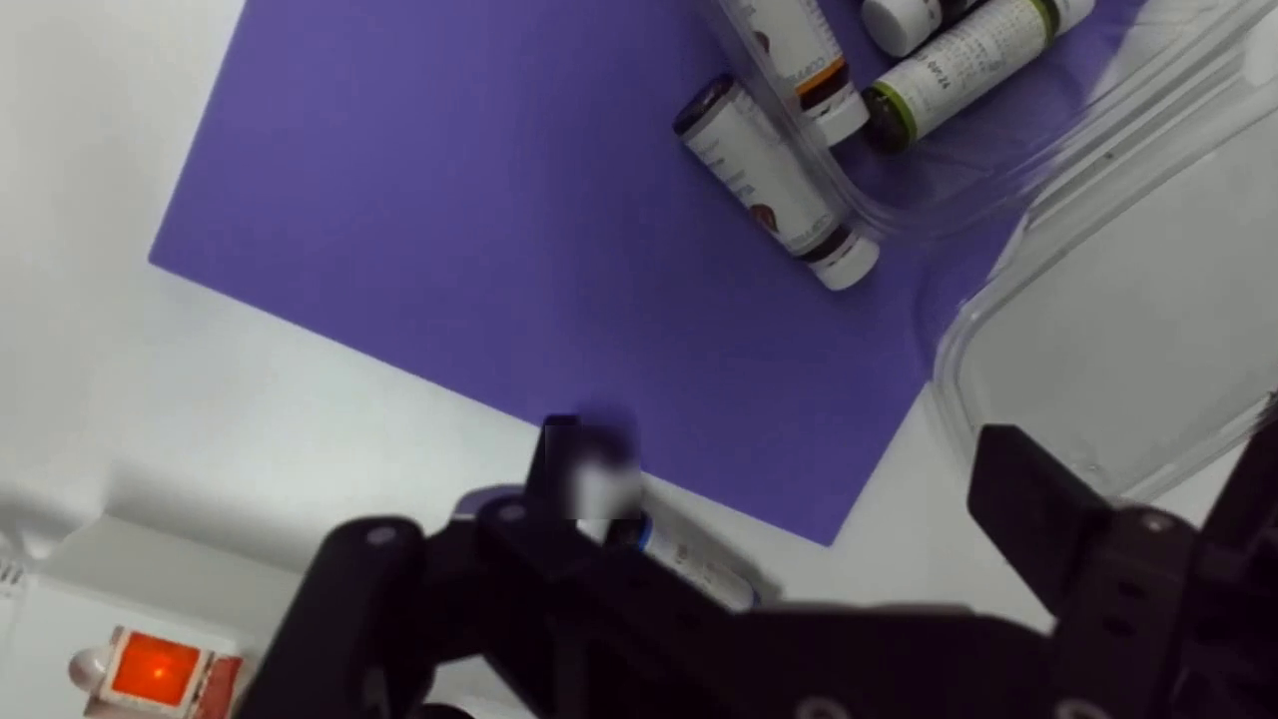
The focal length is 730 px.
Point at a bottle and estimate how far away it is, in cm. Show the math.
Location: (725, 128)
Opposite edges: (695, 96), (863, 276)
Span in pixels = √((863 - 695)² + (276 - 96)²) = 246 px
True span ≈ 8.0 cm
Distance = focal length · true span / span in pixels = 730 · 8.0 / 246 = 23.7 cm
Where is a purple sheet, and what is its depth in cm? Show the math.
Location: (445, 198)
Opposite edges: (228, 55), (927, 347)
Span in pixels = √((927 - 228)² + (347 - 55)²) = 758 px
True span ≈ 25.3 cm
Distance = focal length · true span / span in pixels = 730 · 25.3 / 758 = 24.4 cm
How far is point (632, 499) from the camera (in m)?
0.27
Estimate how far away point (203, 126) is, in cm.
21.9
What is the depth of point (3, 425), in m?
0.23
